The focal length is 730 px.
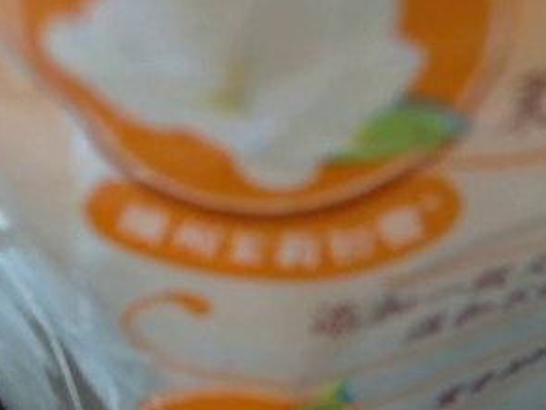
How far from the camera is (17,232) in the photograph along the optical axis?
5.4 centimetres

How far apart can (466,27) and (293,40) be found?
1.0 cm

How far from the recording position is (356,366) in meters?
0.055

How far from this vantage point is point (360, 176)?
0.047 metres

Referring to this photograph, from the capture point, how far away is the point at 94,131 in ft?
0.151

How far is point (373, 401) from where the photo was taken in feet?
0.192

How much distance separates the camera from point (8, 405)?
0.271 feet

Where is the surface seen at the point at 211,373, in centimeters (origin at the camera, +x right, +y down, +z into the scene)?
(-0.5, 1.3, 5.6)

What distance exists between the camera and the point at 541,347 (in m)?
0.060

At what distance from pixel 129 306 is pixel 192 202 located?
11 millimetres

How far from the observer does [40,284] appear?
5.7 cm

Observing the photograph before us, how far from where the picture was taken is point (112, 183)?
4.8cm

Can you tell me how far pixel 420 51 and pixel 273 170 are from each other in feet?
0.039

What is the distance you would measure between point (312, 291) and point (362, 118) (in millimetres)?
13

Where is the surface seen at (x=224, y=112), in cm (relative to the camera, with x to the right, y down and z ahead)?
(-0.3, -0.6, 4.5)

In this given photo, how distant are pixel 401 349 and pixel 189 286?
0.055ft

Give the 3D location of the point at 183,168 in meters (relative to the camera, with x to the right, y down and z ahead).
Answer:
(-0.006, -0.002, 0.047)

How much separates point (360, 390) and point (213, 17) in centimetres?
3.1
